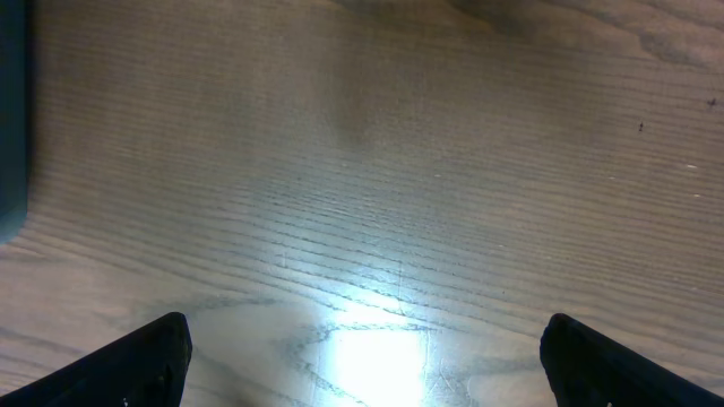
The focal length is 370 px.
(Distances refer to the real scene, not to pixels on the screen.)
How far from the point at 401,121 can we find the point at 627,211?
145 mm

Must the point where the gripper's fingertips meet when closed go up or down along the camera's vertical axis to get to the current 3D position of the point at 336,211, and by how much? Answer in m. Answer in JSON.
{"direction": "up", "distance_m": 0.029}

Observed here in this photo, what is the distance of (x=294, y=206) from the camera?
22.8cm

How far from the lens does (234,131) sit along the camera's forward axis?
0.220 meters

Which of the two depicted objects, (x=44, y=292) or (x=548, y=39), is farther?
(x=44, y=292)

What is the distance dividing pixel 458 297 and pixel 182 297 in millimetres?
182

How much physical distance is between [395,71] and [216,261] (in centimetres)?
16.3

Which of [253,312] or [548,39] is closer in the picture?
[548,39]

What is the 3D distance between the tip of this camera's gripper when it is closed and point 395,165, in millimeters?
137

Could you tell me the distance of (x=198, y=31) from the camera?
0.686ft

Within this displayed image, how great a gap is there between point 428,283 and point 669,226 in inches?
5.81

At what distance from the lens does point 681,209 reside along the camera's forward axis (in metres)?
0.215

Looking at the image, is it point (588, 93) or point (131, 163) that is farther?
point (131, 163)

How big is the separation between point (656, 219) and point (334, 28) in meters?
0.220

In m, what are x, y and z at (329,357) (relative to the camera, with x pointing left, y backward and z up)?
(0.024, -0.248, -0.104)

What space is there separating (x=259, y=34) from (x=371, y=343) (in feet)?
0.666

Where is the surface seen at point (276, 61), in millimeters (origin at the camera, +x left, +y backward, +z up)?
(51, -210, 82)

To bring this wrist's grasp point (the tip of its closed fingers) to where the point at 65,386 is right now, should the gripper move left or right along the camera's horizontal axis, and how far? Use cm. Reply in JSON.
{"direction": "left", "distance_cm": 4.8}

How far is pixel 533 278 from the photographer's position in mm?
229

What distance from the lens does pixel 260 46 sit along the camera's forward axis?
209 millimetres

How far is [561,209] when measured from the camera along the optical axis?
0.219 m

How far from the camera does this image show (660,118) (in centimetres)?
20.5

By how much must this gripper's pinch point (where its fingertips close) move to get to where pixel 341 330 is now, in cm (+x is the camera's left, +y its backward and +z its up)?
(1.5, -14.8, -5.0)

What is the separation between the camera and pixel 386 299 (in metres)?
0.237

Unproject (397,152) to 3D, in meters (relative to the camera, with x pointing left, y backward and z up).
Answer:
(-0.019, -0.217, 0.031)
